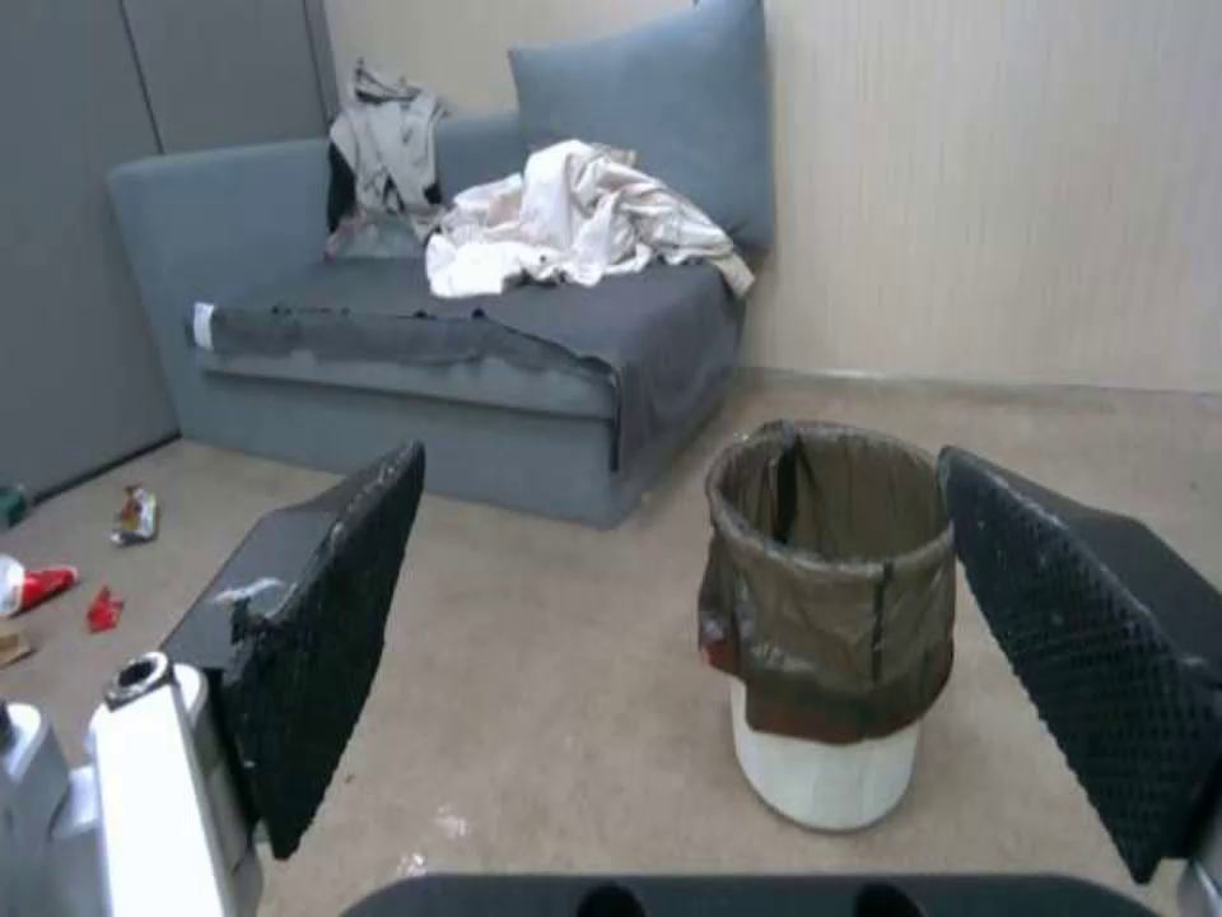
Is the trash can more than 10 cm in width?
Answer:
Yes
